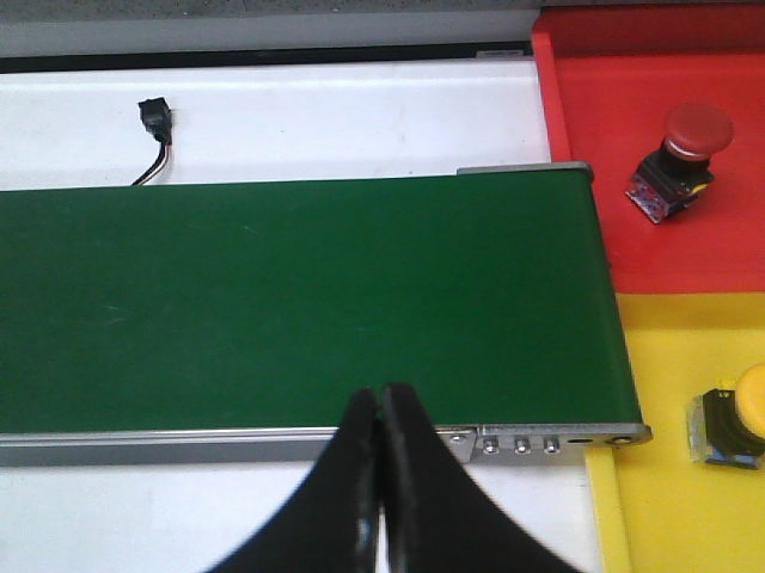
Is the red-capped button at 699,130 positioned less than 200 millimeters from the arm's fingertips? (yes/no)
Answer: no
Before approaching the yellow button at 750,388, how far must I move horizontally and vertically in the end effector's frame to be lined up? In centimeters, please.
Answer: It's 16.6 centimeters right and 7.5 centimeters down in the gripper's frame.
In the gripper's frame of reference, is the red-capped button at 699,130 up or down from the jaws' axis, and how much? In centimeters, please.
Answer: It's 2.7 centimeters up.
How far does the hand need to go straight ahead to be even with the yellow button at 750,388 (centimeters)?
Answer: 14.0 centimeters forward.
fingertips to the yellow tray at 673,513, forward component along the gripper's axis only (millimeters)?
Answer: That'd be 153 millimeters.
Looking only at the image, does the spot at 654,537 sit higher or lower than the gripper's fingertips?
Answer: In the image, the spot at 654,537 appears lower than the gripper's fingertips.
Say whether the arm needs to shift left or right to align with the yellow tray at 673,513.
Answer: That's right.
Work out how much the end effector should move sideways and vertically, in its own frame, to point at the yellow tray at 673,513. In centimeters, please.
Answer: The alignment correction needed for the yellow tray at 673,513 in the gripper's own frame is 15.2 centimeters right and 16.0 centimeters down.
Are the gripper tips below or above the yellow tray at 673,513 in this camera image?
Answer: The gripper tips appear above the yellow tray at 673,513 in the camera image.
